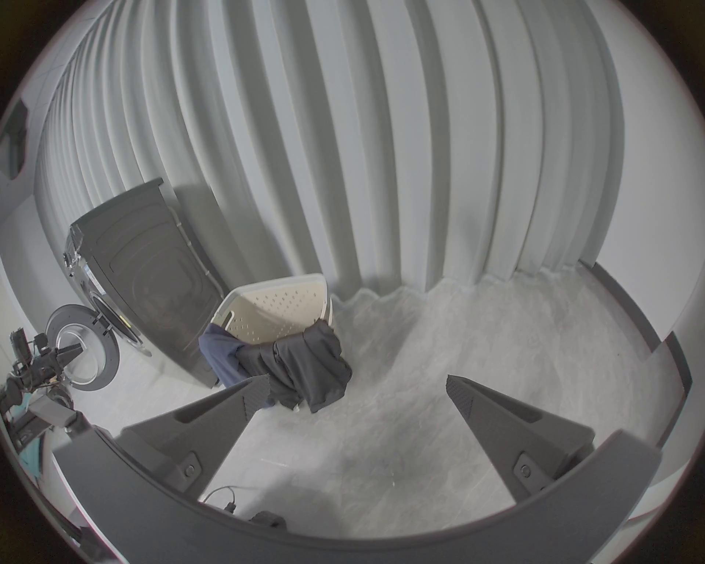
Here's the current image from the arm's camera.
how far away is the spot at pixel (285, 390) from the camera in this shot Answer: Estimated at 0.489m.
Identify whichever of the spot at pixel (495, 193) and the spot at pixel (303, 264) lies farther from the camera. Answer: The spot at pixel (303, 264) is more distant.
What depth would a depth sensor at the camera report for the spot at pixel (509, 360)? Answer: It's roughly 0.564m from the lens.
the spot at pixel (443, 267) or the spot at pixel (238, 248) nearer to camera Answer: The spot at pixel (238, 248) is closer to the camera.
Depth of the spot at pixel (282, 182) from the viewer? Answer: 0.651m.
how far between the spot at pixel (443, 267) and the spot at pixel (303, 264) Answer: 0.695m or so.
What distance separates the spot at pixel (509, 360) from the spot at pixel (495, 193)? Answer: That's roughly 0.641m.
